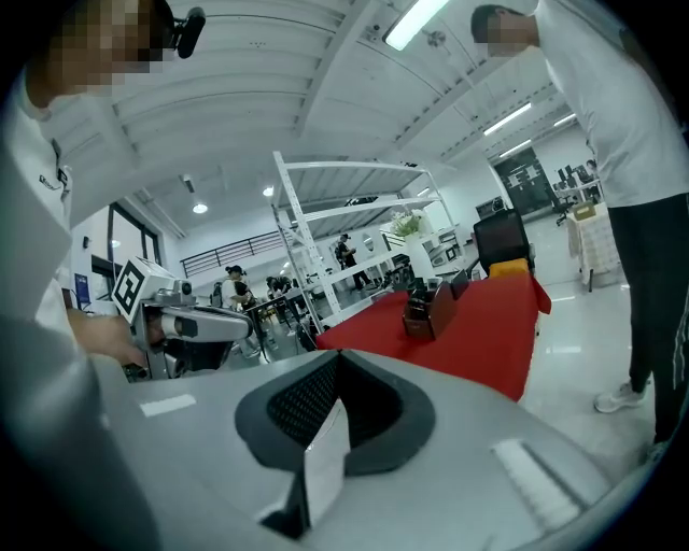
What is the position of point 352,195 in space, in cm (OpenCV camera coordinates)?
(14.2, -94.2, 196.8)

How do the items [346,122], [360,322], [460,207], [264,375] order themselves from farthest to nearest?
[460,207]
[346,122]
[360,322]
[264,375]

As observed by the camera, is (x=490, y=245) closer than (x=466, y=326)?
No

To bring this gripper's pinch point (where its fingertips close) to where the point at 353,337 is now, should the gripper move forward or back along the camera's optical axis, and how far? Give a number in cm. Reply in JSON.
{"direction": "forward", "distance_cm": 54.6}

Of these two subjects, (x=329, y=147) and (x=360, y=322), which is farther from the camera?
(x=329, y=147)

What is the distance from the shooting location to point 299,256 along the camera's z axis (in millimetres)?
6270

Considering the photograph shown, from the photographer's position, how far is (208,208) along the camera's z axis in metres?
4.651

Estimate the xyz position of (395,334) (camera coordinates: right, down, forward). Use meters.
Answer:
(0.189, 0.226, 0.530)

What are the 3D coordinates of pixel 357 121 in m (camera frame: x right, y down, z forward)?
(0.240, -2.148, 1.875)

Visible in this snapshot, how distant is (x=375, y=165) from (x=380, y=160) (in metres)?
1.423

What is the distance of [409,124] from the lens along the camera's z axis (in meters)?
2.157

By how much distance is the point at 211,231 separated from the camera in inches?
217.86

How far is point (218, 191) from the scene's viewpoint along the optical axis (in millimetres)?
4118

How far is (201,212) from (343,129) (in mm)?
5744

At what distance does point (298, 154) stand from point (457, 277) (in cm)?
225.2

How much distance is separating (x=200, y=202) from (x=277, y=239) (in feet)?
10.625

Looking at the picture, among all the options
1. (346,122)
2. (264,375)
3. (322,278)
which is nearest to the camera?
(264,375)

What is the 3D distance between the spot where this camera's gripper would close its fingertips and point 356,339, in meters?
0.564

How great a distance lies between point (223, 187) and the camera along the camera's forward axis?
13.515ft

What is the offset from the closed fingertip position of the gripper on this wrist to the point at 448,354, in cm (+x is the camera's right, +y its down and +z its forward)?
(25.7, 14.7, 21.0)

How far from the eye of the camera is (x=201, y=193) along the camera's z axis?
3.820 m

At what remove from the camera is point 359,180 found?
1.637 metres

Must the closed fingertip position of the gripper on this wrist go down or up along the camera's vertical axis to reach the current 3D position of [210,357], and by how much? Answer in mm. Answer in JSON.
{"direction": "down", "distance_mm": 69}

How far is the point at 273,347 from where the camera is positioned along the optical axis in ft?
7.509

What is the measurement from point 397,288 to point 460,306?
91.1cm

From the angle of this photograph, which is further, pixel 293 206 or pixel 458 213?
pixel 458 213

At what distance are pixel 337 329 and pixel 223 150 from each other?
2.276 m
